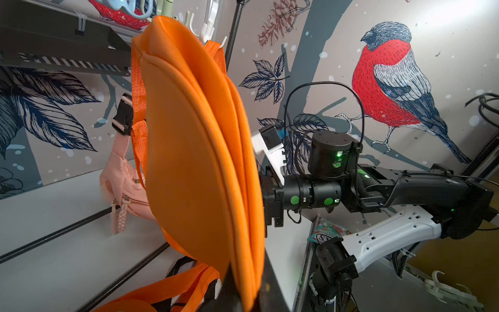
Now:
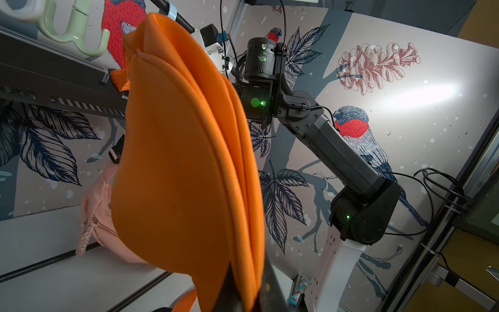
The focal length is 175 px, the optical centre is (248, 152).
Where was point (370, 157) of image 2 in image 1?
[408, 88]
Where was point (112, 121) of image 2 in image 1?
[107, 79]
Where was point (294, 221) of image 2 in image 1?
hidden
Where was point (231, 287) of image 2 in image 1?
on the gripper
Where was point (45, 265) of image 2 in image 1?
[81, 225]
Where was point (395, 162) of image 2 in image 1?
[440, 90]
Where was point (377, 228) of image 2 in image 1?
moved
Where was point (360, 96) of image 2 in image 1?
[403, 4]
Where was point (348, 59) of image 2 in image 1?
out of view
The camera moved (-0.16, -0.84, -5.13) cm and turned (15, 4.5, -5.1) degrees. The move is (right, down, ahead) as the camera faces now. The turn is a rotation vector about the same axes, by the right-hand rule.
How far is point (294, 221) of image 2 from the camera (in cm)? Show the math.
Same point in image 1: hidden, so can't triangulate
Depth by eye ≈ 72.5 cm
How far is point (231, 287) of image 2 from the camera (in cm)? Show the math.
Same point in image 1: it moves with the camera, so can't triangulate
Depth by eye ≈ 6.5 cm
